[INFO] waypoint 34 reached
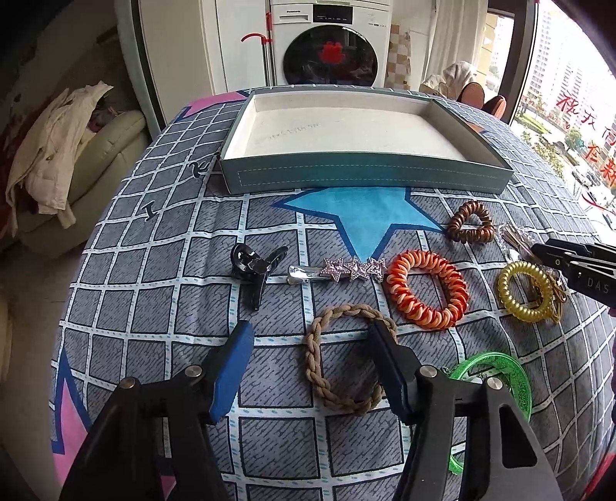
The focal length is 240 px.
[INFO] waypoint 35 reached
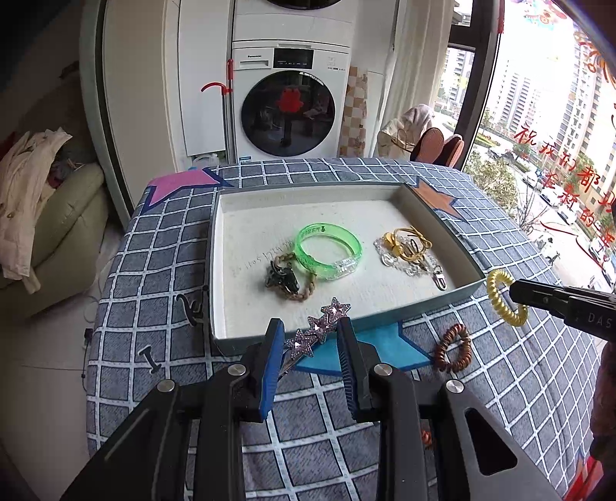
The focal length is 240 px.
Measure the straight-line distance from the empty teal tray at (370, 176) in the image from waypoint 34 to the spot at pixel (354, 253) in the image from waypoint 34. It's about 72 millimeters.
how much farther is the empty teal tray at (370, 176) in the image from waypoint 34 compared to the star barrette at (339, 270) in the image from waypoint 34 40 millimeters, approximately.
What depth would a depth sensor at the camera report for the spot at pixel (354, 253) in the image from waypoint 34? The camera is 153 millimeters from the spot at pixel (354, 253) in the image from waypoint 34.
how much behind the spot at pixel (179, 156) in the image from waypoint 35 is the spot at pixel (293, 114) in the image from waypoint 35 My estimate is 173 millimeters.
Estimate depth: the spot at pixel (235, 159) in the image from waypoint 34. I'd say 158 millimeters.
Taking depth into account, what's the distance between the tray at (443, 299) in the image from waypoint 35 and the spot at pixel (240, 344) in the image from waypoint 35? My estimate is 194 millimeters.
